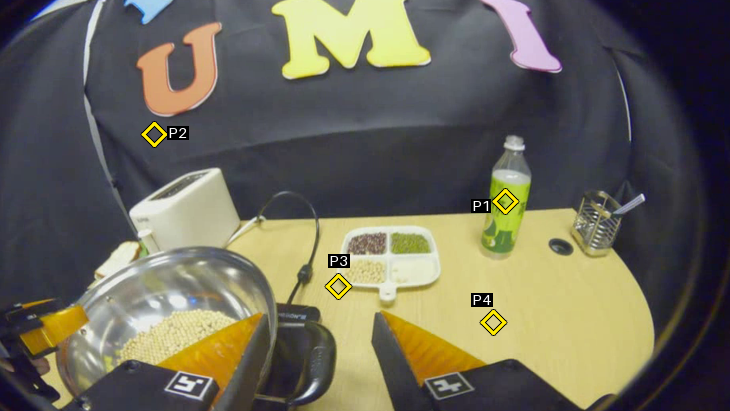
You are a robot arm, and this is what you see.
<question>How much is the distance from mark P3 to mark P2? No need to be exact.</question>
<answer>approx. 28 inches</answer>
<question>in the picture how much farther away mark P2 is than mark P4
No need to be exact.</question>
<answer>approx. 11 inches</answer>
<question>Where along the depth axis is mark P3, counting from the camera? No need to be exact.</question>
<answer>approx. 14 inches</answer>
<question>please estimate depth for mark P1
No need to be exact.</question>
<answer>approx. 13 inches</answer>
